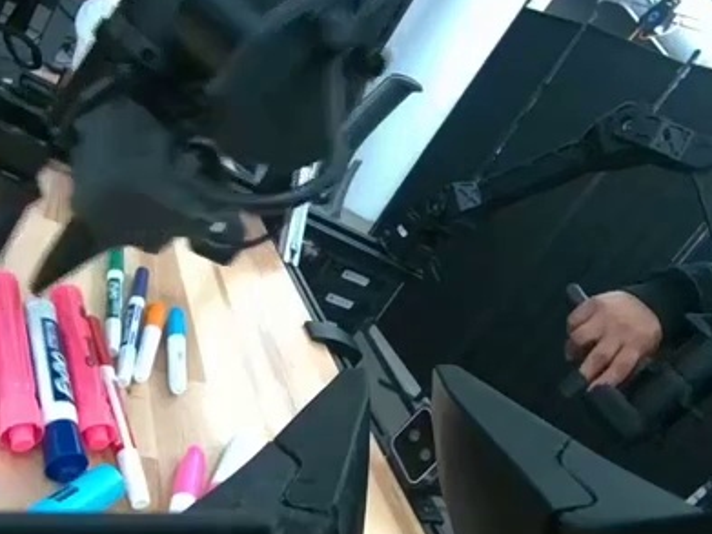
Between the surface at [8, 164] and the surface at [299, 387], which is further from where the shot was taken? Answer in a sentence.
The surface at [299, 387] sits farther back.
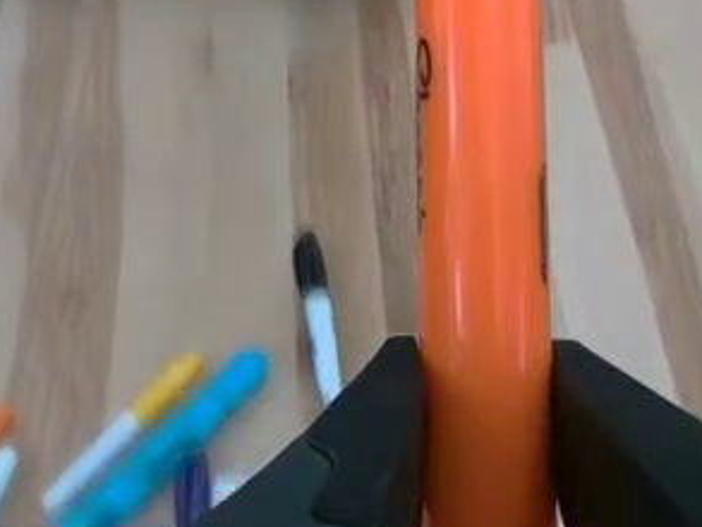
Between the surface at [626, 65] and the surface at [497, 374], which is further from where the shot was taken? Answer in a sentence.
The surface at [626, 65] sits farther back.
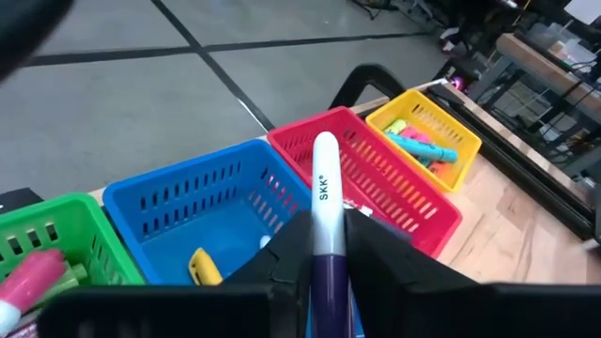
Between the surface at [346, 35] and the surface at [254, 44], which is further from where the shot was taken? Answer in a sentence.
The surface at [346, 35] sits farther back.
